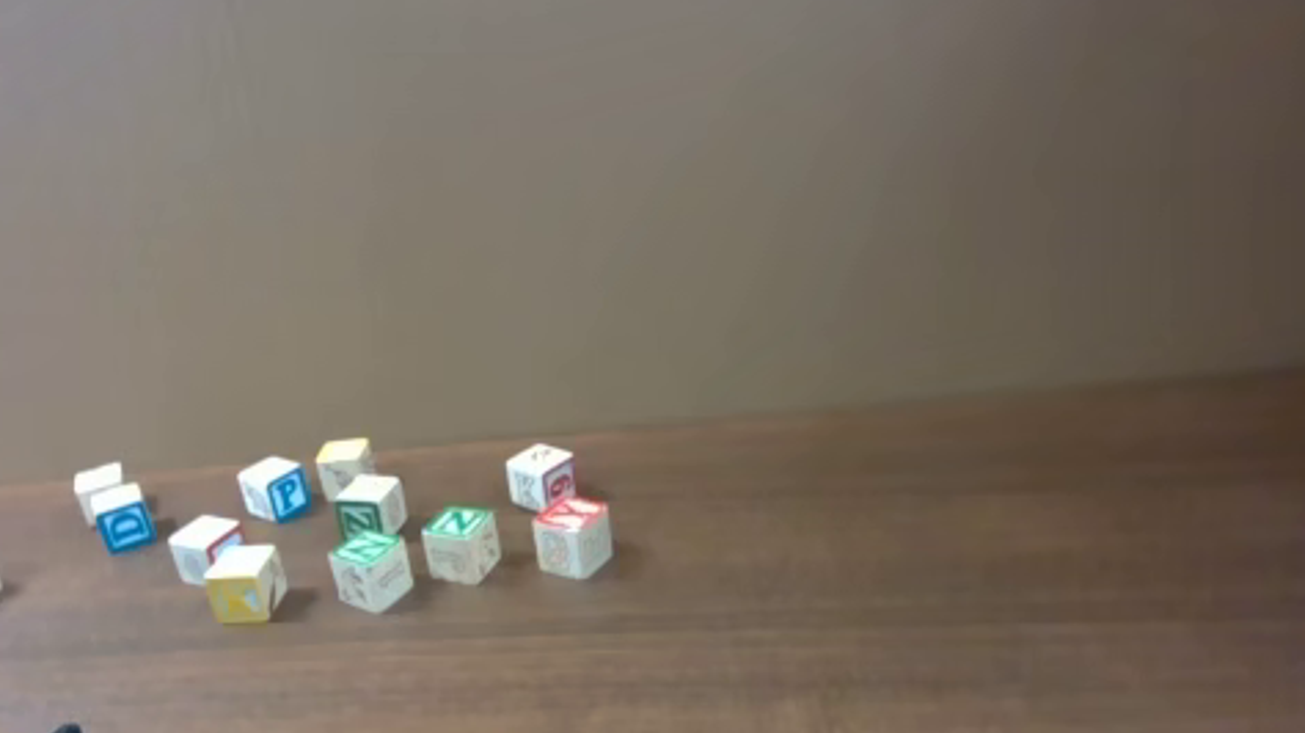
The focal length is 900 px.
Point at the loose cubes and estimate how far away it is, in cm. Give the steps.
Pixel: (373, 574)
Edge pixels: (362, 530), (382, 610)
Apparent size = sqrt((382 - 362)^2 + (610 - 530)^2) = 82 px
Actual size ≈ 4.3 cm
Depth = focal length * actual size / apparent size = 900 * 4.3 / 82 = 47.2 cm
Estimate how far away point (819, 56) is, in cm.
52.7
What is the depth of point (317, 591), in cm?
49.2
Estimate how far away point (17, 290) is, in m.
0.637
